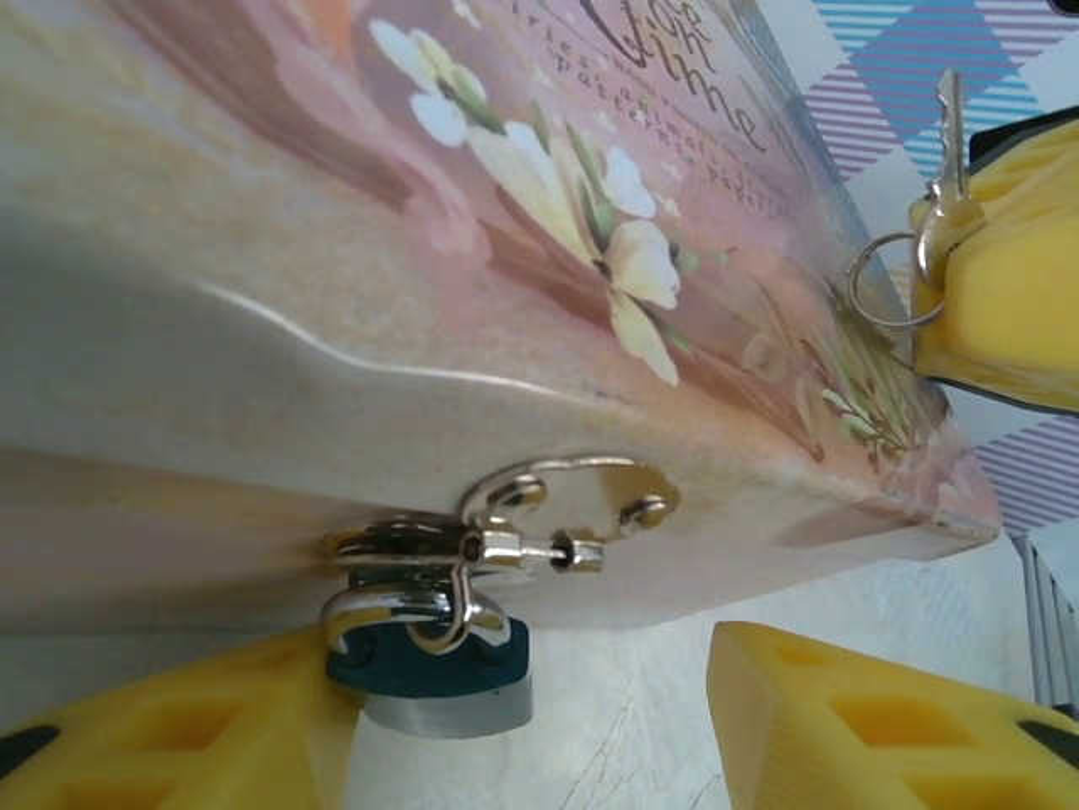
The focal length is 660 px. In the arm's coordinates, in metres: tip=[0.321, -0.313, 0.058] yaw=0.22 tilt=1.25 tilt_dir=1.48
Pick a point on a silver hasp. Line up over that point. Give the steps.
Silver hasp: at (506, 539)
Going straight down, the gripper lands at: (384, 711)
Error right in the image ≈ -0.026 m (measured in the arm's xy plane; from this camera angle, the point appears right of the landing spot)
Error up in the image ≈ 0.001 m
Image right, in the arm's axes = (cos(yaw), sin(yaw)) = (cos(0.22), sin(0.22)) = (0.976, 0.218)
Image up, in the arm's axes = (-sin(yaw), cos(yaw)) = (-0.218, 0.976)
Move = error right * image right + error up * image up = -0.026 * (0.976, 0.218) + 0.001 * (-0.218, 0.976) = (-0.026, -0.005) m
Target = tip + move = (0.321, -0.313) + (-0.026, -0.005) = (0.295, -0.318) m
Length of the move = sqrt((-0.026)^2 + (-0.005)^2) = 0.026 m
Already lined up (within 0.02 m)? 0.026 >= 0.02, so no
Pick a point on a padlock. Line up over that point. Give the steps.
Padlock: at (429, 677)
Going straight down, the gripper lands at: (384, 711)
Error right in the image ≈ -0.021 m (measured in the arm's xy plane; from this camera angle, the point appears right of the landing spot)
Error up in the image ≈ -0.008 m (measured in the arm's xy plane; from this camera angle, the point appears above the landing spot)
Image right, in the arm's axes = (cos(yaw), sin(yaw)) = (cos(0.22), sin(0.22)) = (0.976, 0.218)
Image up, in the arm's axes = (-sin(yaw), cos(yaw)) = (-0.218, 0.976)
Move = error right * image right + error up * image up = -0.021 * (0.976, 0.218) + (-0.008) * (-0.218, 0.976) = (-0.019, -0.012) m
Target = tip + move = (0.321, -0.313) + (-0.019, -0.012) = (0.302, -0.325) m
Length of the move = sqrt((-0.019)^2 + (-0.012)^2) = 0.022 m
Already lined up (within 0.02 m)? 0.022 >= 0.02, so no
